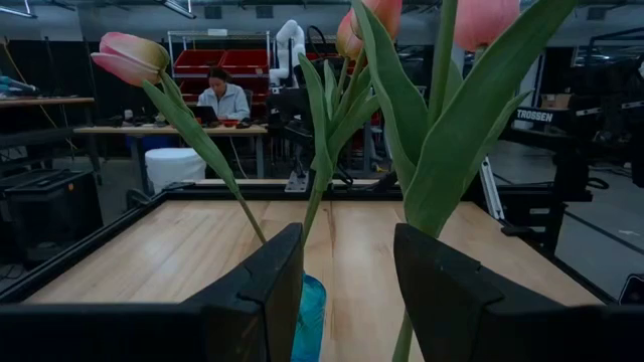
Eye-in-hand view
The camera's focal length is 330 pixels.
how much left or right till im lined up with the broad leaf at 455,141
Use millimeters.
right by 32
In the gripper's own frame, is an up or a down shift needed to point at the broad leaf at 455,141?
up
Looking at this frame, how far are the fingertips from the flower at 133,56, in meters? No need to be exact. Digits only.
0.22
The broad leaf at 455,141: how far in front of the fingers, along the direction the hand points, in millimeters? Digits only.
7
